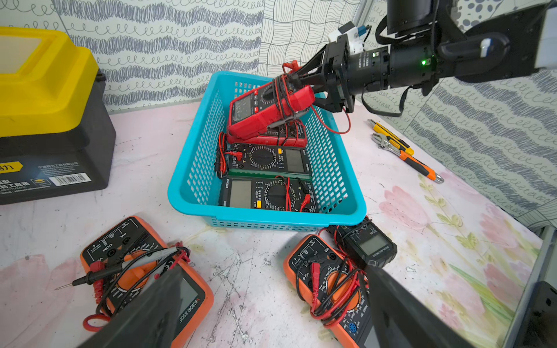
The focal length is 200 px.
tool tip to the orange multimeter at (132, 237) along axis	5.2 in
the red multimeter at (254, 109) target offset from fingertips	1.5 in to the left / 0.6 in up / 12.3 in forward
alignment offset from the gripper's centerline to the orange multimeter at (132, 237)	7.5 in to the left / 4.2 in down
